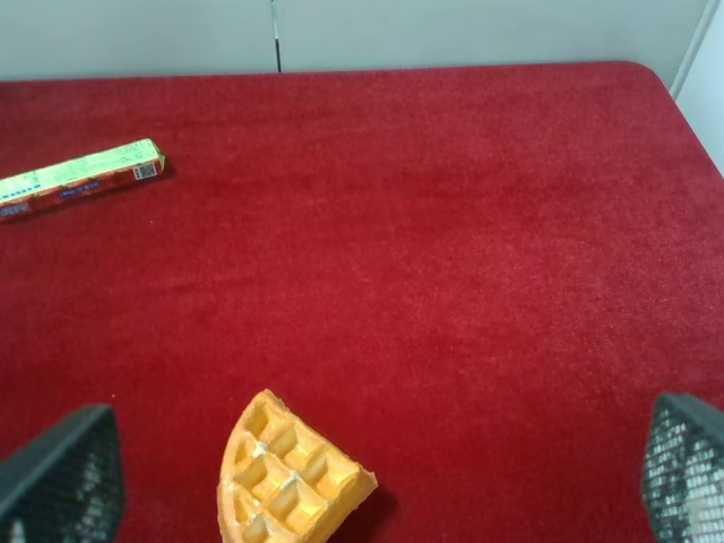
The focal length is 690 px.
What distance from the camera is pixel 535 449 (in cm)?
40.8

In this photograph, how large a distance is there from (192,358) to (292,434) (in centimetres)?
10.3

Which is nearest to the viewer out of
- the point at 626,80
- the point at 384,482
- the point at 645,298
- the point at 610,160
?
the point at 384,482

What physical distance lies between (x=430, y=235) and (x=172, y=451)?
23.9 cm

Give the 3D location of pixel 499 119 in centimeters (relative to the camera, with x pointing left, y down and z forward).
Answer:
(-12.0, -13.6, 61.7)

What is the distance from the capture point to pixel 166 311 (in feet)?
1.53

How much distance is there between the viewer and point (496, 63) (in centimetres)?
68.0

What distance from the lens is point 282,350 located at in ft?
1.47

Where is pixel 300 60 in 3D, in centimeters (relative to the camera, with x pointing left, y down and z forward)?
(6.1, -20.0, 65.6)

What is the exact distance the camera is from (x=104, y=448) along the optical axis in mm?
104

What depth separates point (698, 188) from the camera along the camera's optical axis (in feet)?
1.85

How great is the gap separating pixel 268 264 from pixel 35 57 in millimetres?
323

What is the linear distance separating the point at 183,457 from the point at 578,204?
13.77 inches

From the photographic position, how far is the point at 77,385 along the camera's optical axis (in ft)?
1.40

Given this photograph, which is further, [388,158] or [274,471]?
[388,158]

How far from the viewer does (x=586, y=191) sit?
557 millimetres

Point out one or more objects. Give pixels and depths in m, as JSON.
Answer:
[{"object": "orange waffle wedge", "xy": [289, 481], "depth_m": 0.353}]

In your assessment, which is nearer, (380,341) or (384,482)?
(384,482)
